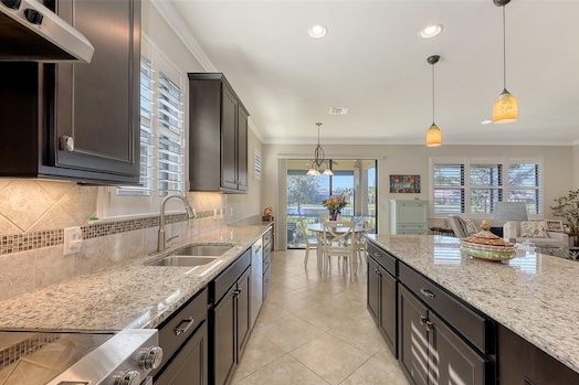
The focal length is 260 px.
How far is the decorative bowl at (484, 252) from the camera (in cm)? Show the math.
Opposite edges: (460, 249), (516, 254)
True size ≈ 32.9 cm
Apparent size = √((516 − 460)² + (254 − 249)²) = 56 px
Depth = focal length × true size / apparent size = 260 × 32.9 / 56 = 152.8 cm
